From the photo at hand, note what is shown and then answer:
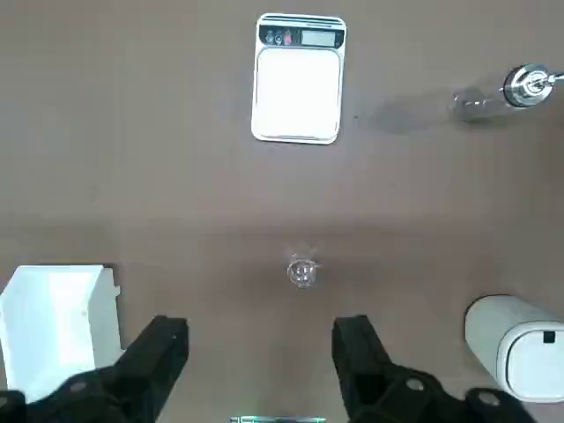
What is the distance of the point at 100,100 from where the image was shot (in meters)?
0.60

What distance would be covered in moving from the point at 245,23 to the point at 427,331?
0.66 m

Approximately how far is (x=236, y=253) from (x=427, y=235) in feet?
1.18

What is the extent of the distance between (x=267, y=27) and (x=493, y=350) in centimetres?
64.2

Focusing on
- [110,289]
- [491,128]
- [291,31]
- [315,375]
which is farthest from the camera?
[315,375]

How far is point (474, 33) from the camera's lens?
570 millimetres

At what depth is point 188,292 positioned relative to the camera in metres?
0.66

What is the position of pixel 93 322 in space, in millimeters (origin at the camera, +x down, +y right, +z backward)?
(184, -328, -580)

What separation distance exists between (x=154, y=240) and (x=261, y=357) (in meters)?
0.31

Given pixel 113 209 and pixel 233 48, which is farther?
pixel 113 209

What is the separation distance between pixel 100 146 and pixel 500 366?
769 millimetres

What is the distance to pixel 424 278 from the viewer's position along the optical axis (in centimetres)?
64.6

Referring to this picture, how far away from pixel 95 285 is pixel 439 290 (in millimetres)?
630

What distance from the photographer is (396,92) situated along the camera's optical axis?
1.933 feet

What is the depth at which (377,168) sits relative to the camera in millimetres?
612

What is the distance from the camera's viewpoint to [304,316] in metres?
0.66

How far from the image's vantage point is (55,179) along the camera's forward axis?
0.62m

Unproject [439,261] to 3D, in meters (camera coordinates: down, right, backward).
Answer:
(0.087, 0.291, -0.639)

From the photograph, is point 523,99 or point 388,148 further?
point 388,148

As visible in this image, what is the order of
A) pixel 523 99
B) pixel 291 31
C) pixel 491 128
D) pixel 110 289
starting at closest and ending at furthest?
pixel 523 99 < pixel 291 31 < pixel 491 128 < pixel 110 289

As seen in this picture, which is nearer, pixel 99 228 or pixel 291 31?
pixel 291 31

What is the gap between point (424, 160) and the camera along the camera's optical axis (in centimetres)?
60.8

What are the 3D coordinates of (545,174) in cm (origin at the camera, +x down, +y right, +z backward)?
(-7.2, 46.8, -60.7)
